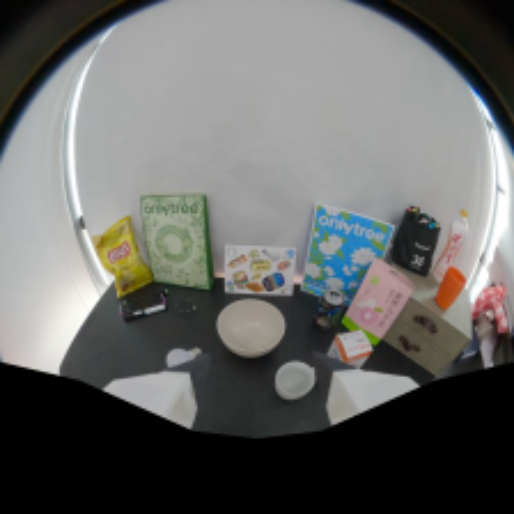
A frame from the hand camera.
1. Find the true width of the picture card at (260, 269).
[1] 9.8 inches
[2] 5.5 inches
[2] 5.5 inches
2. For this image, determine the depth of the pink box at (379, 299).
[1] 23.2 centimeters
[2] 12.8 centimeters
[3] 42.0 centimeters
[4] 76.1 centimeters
[3] 42.0 centimeters
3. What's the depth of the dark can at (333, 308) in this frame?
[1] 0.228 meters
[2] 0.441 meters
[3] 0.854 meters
[2] 0.441 meters
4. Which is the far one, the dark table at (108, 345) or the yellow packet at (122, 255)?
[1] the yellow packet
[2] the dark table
[1] the yellow packet
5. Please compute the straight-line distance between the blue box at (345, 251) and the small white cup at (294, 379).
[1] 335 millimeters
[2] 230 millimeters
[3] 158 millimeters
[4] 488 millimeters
[1] 335 millimeters
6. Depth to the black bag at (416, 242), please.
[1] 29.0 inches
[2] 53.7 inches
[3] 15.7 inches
[3] 15.7 inches
